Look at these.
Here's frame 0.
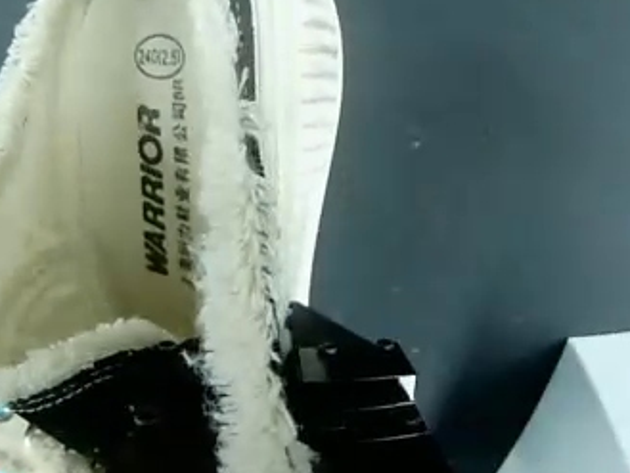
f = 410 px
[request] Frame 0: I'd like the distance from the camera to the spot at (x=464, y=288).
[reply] 233 millimetres
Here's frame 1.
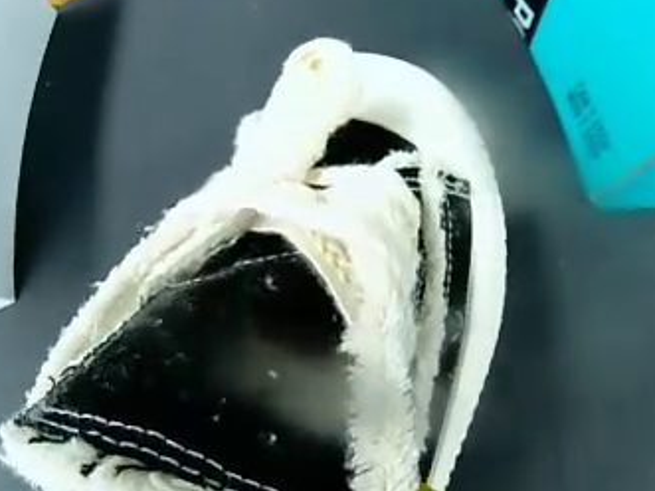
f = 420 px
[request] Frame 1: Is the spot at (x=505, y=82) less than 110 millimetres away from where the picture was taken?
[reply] No
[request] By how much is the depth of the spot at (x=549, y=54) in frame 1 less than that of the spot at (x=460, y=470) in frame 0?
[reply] 83 millimetres
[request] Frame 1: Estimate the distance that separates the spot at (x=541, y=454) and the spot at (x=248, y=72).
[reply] 288 millimetres
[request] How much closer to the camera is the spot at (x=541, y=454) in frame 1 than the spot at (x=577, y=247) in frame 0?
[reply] 32 millimetres
